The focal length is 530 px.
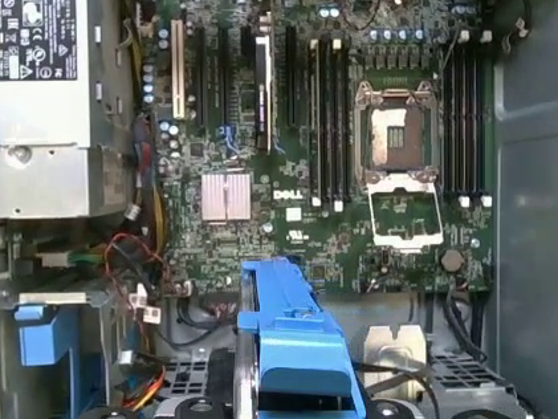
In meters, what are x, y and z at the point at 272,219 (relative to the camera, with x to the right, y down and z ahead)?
(-0.007, 0.009, 0.496)

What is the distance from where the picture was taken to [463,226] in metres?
0.515

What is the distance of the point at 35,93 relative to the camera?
0.328m

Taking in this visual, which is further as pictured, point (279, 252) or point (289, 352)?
point (279, 252)

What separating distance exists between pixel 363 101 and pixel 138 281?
262mm

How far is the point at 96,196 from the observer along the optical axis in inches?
13.87

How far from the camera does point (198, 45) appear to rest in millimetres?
478

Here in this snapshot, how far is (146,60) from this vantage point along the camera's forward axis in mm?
476

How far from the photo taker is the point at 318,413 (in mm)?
101

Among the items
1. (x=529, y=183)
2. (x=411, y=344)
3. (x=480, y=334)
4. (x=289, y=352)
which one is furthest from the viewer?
(x=480, y=334)

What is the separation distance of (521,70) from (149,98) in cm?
33.1

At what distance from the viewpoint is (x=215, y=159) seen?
489 millimetres

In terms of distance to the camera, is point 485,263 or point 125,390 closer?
point 125,390

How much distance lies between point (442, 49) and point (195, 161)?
252 millimetres

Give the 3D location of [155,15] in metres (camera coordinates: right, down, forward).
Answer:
(-0.113, -0.178, 0.475)

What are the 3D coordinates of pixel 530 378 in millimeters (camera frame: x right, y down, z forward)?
(211, 142, 454)

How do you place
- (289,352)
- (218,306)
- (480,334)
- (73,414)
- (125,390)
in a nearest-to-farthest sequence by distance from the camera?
(289,352) → (125,390) → (73,414) → (218,306) → (480,334)

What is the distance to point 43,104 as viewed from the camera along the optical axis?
1.079ft

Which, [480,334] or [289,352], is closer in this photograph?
[289,352]

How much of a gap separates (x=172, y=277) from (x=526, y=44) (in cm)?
37.4

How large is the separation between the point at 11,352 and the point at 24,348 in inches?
1.10

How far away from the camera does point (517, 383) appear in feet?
1.572

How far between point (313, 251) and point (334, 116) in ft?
0.419
